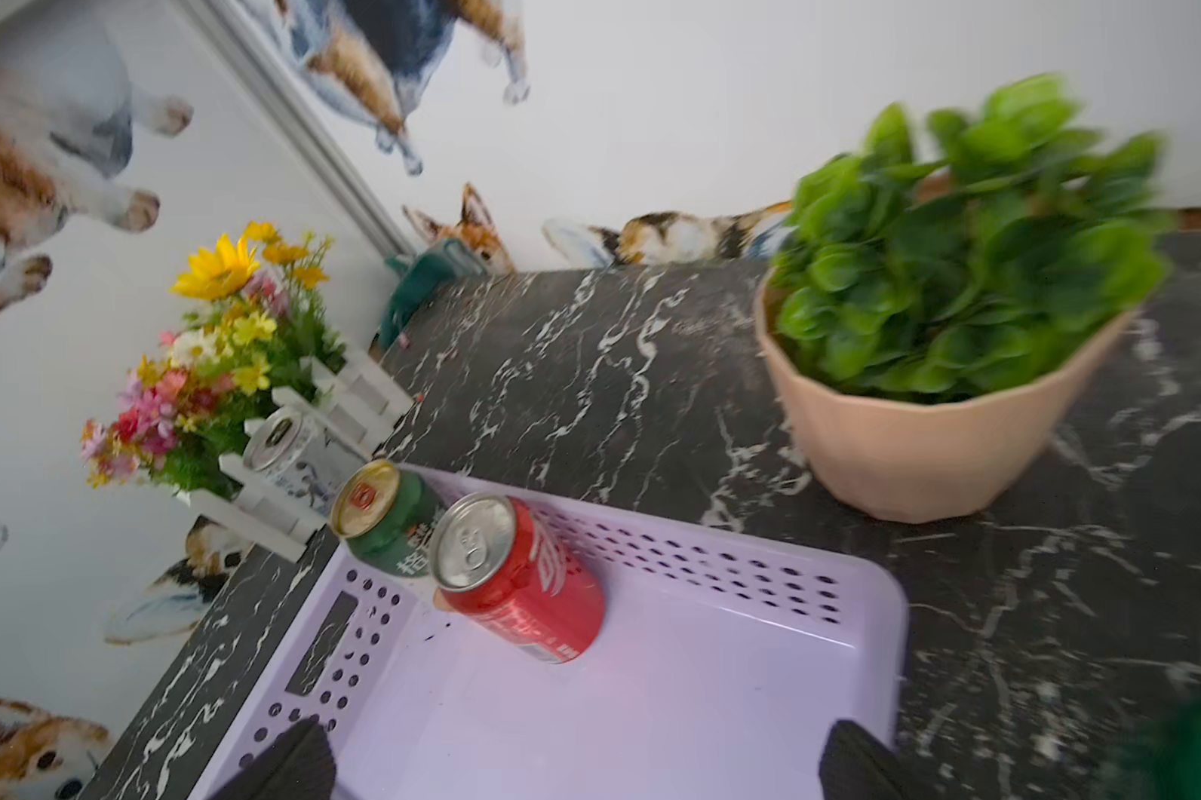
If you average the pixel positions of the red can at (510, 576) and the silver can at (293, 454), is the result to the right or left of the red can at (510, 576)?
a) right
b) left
b)
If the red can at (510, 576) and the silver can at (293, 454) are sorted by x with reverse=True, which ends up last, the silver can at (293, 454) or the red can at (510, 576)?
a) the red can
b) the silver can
b)
